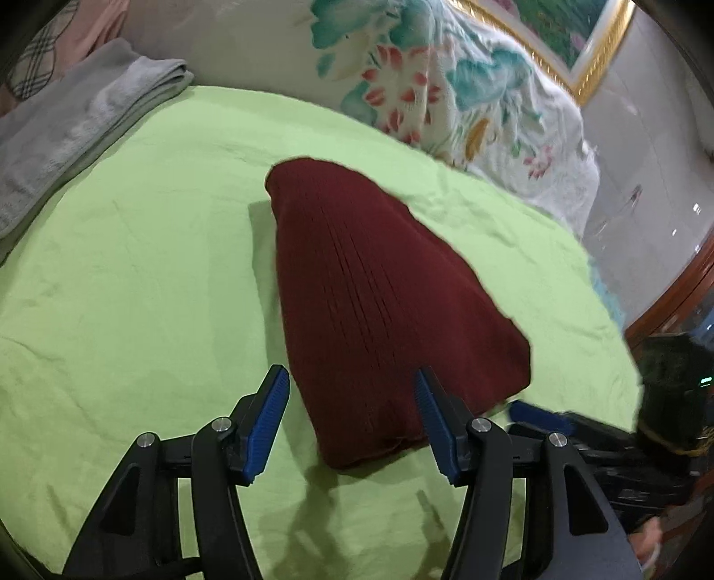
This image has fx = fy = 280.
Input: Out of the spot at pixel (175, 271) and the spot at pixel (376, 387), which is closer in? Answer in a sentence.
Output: When the spot at pixel (175, 271) and the spot at pixel (376, 387) are compared by distance to the camera, the closer is the spot at pixel (376, 387).
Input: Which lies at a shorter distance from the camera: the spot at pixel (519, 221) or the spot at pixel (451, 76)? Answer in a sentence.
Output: Of the spot at pixel (451, 76) and the spot at pixel (519, 221), the one nearer the lens is the spot at pixel (451, 76).
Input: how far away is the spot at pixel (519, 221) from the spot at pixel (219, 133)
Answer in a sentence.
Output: The real-world distance between the spot at pixel (219, 133) and the spot at pixel (519, 221) is approximately 650mm.
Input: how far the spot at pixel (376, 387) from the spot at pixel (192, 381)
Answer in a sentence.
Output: distance from the spot at pixel (376, 387) to the spot at pixel (192, 381) is roughly 117mm
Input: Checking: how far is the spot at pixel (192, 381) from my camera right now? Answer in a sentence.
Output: The distance from the camera to the spot at pixel (192, 381) is 151mm.
